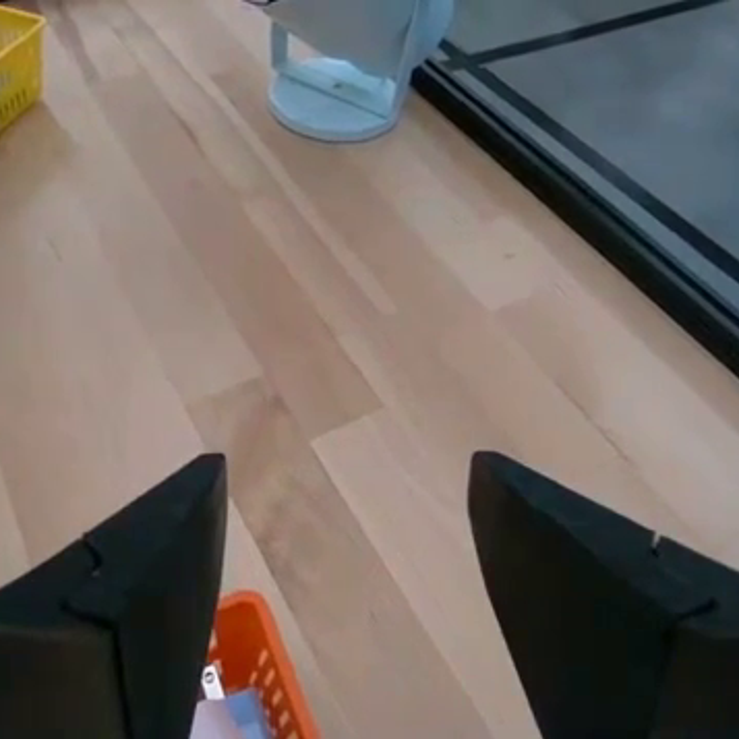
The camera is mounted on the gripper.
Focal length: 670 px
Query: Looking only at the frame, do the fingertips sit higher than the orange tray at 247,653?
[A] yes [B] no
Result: A
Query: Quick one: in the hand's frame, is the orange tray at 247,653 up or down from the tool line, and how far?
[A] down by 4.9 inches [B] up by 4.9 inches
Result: A
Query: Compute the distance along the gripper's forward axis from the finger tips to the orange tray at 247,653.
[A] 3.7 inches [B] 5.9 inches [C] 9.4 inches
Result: A
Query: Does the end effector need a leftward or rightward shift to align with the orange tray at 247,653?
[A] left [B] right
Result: A
